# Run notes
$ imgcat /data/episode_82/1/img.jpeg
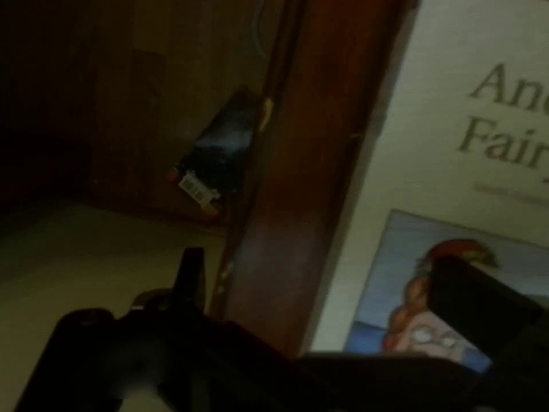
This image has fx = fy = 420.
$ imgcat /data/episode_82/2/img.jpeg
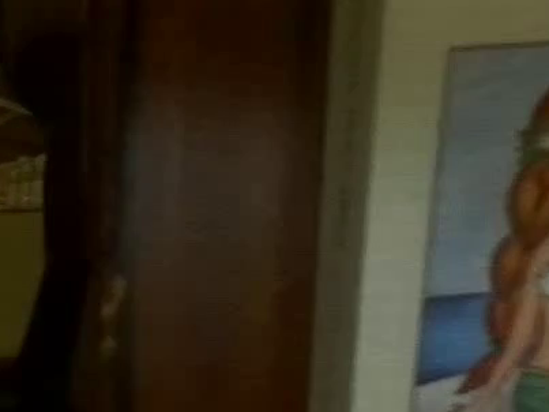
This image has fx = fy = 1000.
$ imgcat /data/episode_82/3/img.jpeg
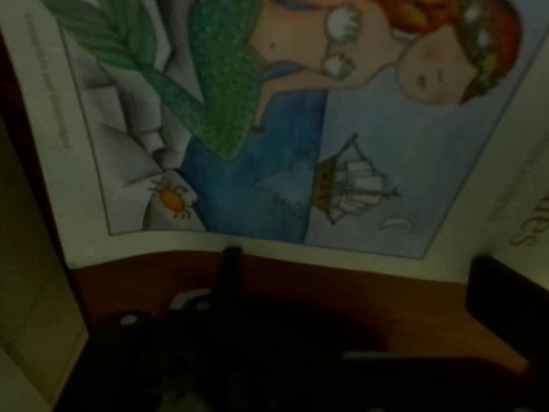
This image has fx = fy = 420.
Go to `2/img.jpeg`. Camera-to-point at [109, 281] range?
7.8 inches

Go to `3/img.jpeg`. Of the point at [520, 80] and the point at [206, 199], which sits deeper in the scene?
the point at [206, 199]

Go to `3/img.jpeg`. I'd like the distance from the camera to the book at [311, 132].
5.1 inches

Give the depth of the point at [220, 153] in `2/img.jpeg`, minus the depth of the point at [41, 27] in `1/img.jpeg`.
-18.9 inches

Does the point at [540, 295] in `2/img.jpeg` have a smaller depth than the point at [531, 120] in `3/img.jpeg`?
nope

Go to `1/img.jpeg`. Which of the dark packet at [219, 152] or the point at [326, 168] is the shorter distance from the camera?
the point at [326, 168]

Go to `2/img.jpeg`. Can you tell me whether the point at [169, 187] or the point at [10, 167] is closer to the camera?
the point at [169, 187]

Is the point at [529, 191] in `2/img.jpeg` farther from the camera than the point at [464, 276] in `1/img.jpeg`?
yep

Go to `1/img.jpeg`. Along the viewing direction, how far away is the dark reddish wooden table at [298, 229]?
7.1 inches

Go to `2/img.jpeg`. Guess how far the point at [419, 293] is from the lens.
7.4 inches

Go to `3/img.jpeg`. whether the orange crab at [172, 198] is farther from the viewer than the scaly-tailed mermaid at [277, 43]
yep

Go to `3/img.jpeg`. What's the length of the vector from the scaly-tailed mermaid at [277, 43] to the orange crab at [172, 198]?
2.7 inches

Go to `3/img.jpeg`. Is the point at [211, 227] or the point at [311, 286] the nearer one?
the point at [211, 227]

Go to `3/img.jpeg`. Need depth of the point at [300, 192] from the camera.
5.7 inches

